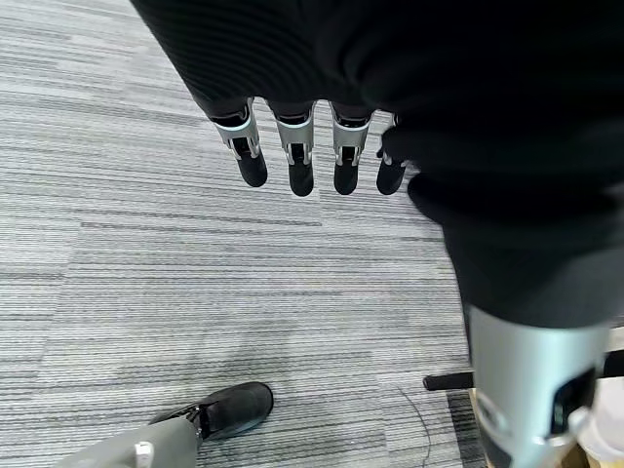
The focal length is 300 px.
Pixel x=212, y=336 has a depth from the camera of 52.7 cm.
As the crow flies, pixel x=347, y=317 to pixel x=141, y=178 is 50.0 cm.
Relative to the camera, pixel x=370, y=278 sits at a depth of 63.7 cm.
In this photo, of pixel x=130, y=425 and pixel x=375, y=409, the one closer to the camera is pixel x=130, y=425.
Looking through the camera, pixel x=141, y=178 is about 62.2 cm away.
